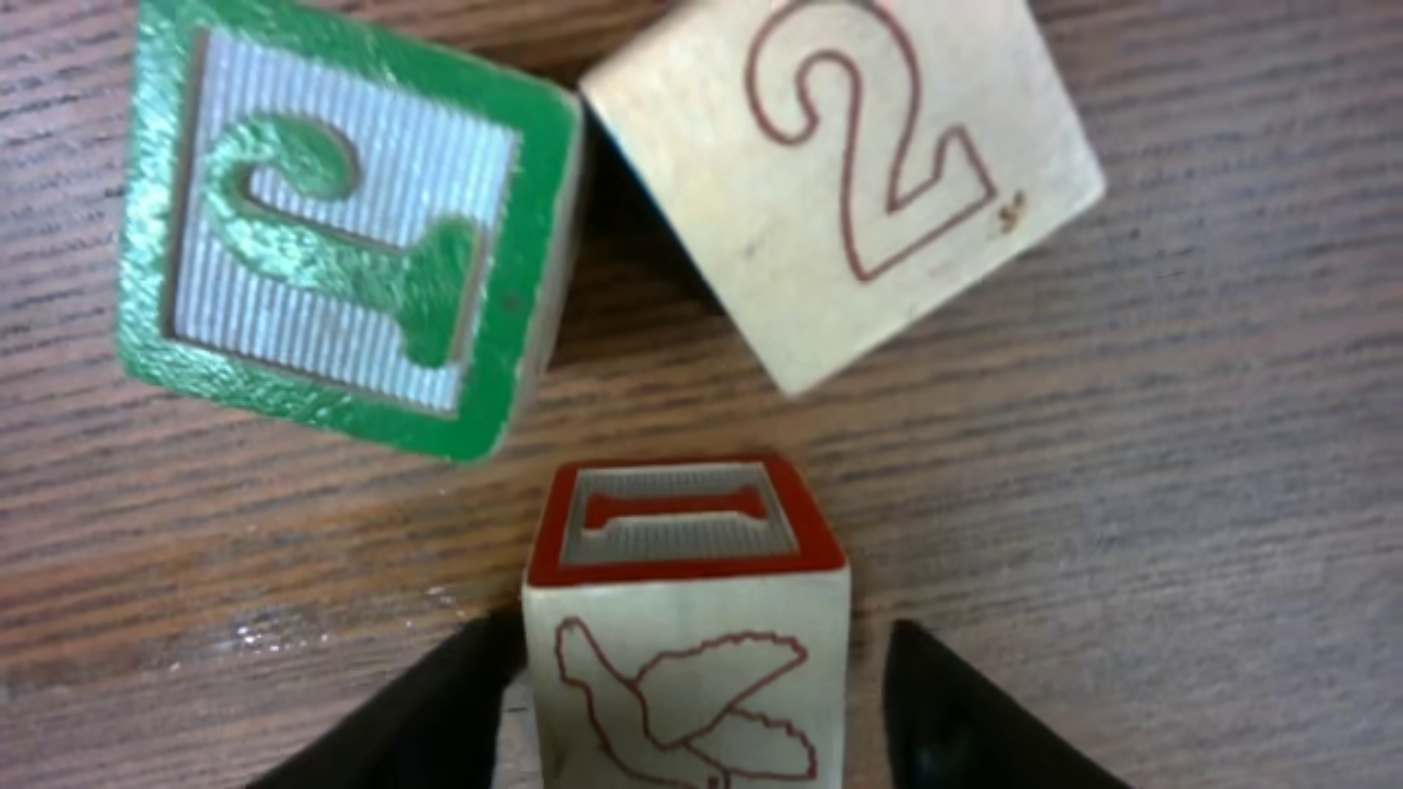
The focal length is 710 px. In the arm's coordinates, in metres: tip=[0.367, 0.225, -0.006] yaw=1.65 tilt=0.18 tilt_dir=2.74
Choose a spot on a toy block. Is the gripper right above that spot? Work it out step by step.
Toy block: pixel (724, 656)
Going straight down, the gripper lands at: (693, 653)
Error right in the picture ≈ 0.001 m
Error up in the picture ≈ 0.014 m
Picture right, in the arm's axes = (cos(yaw), sin(yaw)) = (cos(1.65), sin(1.65)) = (-0.079, 0.997)
Picture up, in the arm's axes = (-sin(yaw), cos(yaw)) = (-0.997, -0.079)
Move = error right × picture right + error up × picture up = 0.001 × (-0.079, 0.997) + 0.014 × (-0.997, -0.079) = (-0.014, 0.000) m
Goal = tip + move = (0.367, 0.225) + (-0.014, 0.000) = (0.353, 0.225) m
Distance to move = √((-0.014)² + 0.000²) = 0.014 m
Lined up (within 0.02 m)? 0.014 < 0.02, so yes
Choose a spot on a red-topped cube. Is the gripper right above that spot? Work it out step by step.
Red-topped cube: pixel (685, 527)
Going straight down, the gripper lands at: (693, 653)
Error right in the picture ≈ -0.002 m
Error up in the picture ≈ 0.024 m
Picture right, in the arm's axes = (cos(yaw), sin(yaw)) = (cos(1.65), sin(1.65)) = (-0.079, 0.997)
Picture up, in the arm's axes = (-sin(yaw), cos(yaw)) = (-0.997, -0.079)
Move = error right × picture right + error up × picture up = -0.002 × (-0.079, 0.997) + 0.024 × (-0.997, -0.079) = (-0.024, -0.004) m
Goal = tip + move = (0.367, 0.225) + (-0.024, -0.004) = (0.343, 0.221) m
Distance to move = √((-0.024)² + (-0.004)²) = 0.024 m
Lined up (within 0.02 m)? 0.024 ≥ 0.02, so no
